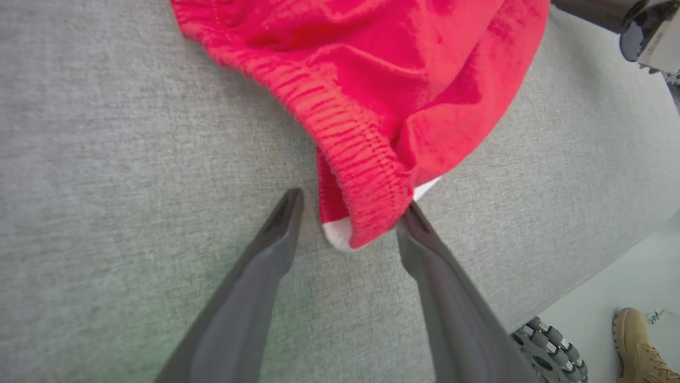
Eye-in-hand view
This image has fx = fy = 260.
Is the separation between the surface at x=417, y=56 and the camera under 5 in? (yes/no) Yes.
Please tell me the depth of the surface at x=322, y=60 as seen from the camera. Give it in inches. 3.4 in.
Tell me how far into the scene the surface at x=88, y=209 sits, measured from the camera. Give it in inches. 2.9 in.
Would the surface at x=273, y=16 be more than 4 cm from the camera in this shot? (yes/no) Yes.
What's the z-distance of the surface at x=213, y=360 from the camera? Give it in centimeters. 5.4 cm.
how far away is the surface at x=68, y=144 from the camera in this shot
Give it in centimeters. 7.3 cm.
